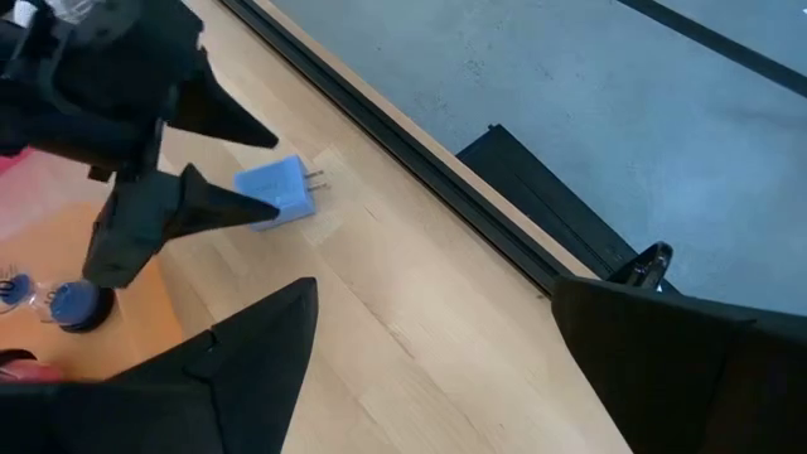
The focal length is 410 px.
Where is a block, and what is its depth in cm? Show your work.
Location: (280, 194)
Edges: (273, 162), (292, 220)
Size in the image = sqrt((292 - 273)^2 + (220 - 162)^2) = 61 px
Physical size: about 5.0 cm
Depth = focal length * physical size / size in the image = 410 * 5.0 / 61 = 33.6 cm
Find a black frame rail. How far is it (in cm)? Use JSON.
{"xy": [416, 170], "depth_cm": 33.2}
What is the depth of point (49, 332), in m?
0.33
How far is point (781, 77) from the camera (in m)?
1.25
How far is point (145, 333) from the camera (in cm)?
32.1
